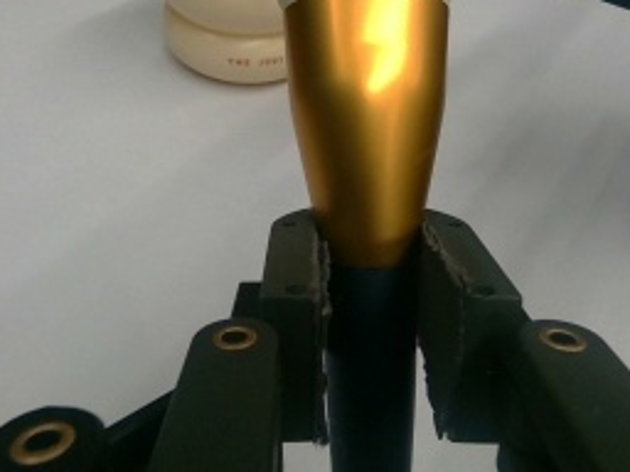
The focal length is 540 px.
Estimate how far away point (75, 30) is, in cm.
34.0
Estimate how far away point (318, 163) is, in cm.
8.3
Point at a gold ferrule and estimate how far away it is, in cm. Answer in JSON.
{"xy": [365, 30], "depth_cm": 7.6}
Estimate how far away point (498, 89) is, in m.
0.34
